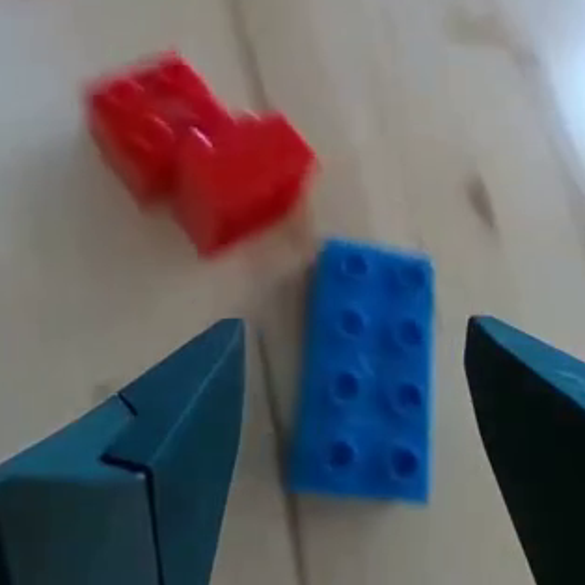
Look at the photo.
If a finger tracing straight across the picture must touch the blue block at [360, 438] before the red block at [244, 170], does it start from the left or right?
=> right
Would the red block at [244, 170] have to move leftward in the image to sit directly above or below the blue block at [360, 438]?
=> no
